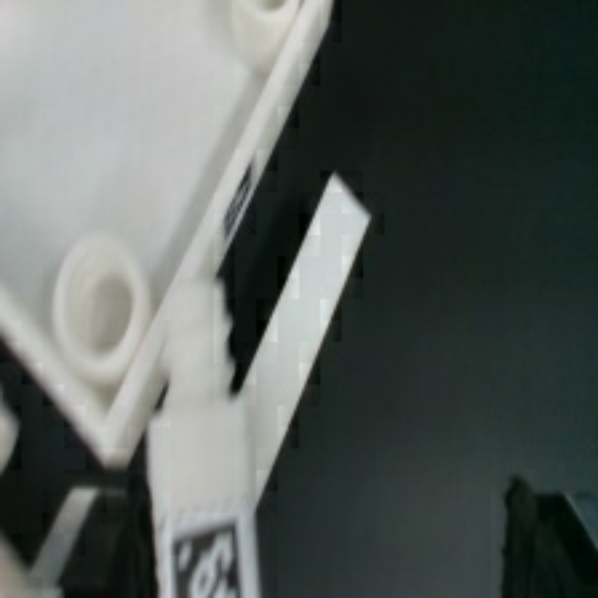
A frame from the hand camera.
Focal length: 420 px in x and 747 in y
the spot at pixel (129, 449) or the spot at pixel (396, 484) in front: spot at pixel (129, 449)
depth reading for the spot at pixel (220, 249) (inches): 7.5
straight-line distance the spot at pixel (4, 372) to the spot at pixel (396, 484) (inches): 6.9
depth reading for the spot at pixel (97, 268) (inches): 6.9
